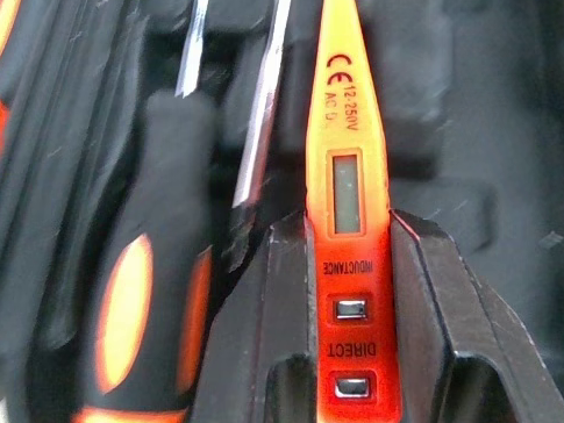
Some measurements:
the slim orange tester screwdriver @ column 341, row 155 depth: 0.09m
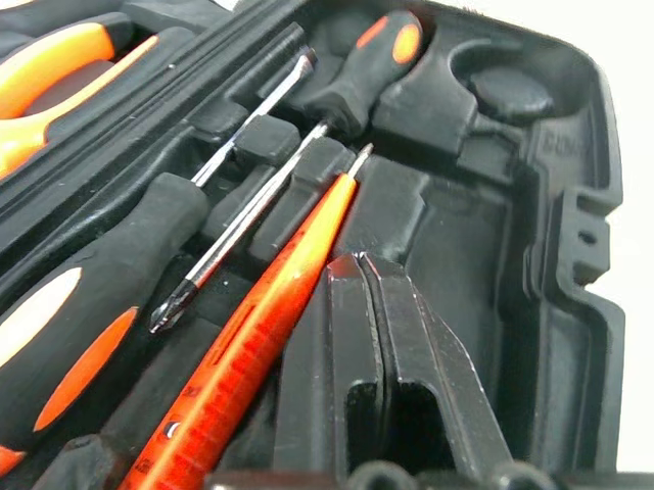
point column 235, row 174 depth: 0.13m
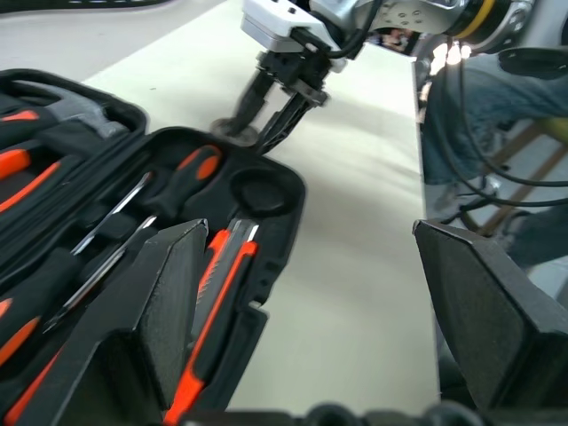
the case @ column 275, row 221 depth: 0.27m
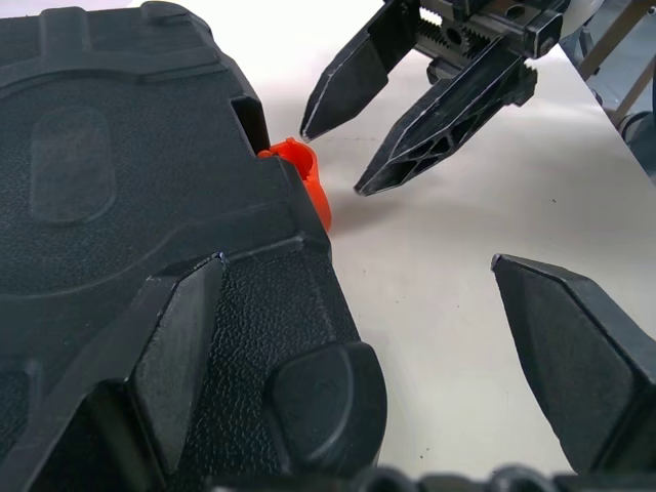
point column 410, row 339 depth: 0.16m
